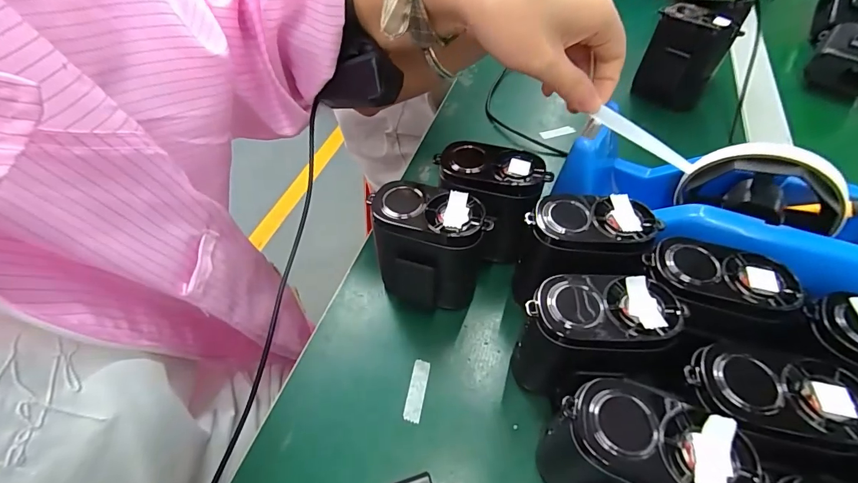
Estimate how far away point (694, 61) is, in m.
0.384
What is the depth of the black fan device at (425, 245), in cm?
26.1
